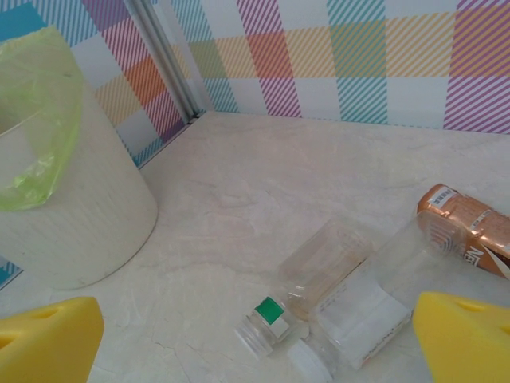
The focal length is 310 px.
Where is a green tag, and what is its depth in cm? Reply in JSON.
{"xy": [269, 310], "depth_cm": 30.4}
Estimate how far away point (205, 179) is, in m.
0.580
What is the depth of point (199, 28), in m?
0.658
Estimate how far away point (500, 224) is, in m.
0.285
